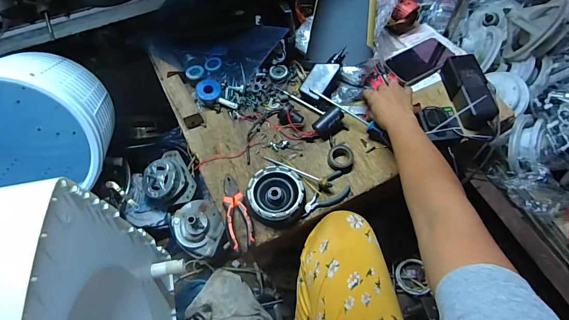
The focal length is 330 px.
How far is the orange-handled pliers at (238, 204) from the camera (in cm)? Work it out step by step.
Edges: (228, 175), (244, 251)
Real size across the view ≈ 14.6 cm
Apparent size = √((244 − 228)² + (251 − 175)²) = 78 px
Depth = focal length × real size ÷ apparent size = 330 × 14.6 ÷ 78 = 61.8 cm
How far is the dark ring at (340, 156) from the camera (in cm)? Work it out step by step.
Edges: (343, 144), (343, 173)
Real size across the view ≈ 5.8 cm
Apparent size = 173 − 144 = 29 px
Depth = focal length × real size ÷ apparent size = 330 × 5.8 ÷ 29 = 66.0 cm
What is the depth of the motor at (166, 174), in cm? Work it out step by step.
Edges: (163, 154), (190, 200)
Real size across the view ≈ 15.3 cm
Apparent size = √((190 − 163)² + (200 − 154)²) = 53 px
Depth = focal length × real size ÷ apparent size = 330 × 15.3 ÷ 53 = 95.3 cm
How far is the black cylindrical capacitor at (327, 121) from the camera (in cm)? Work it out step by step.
Edges: (316, 133), (343, 113)
Real size across the view ≈ 7.1 cm
Apparent size = √((343 − 316)² + (133 − 113)²) = 34 px
Depth = focal length × real size ÷ apparent size = 330 × 7.1 ÷ 34 = 68.9 cm
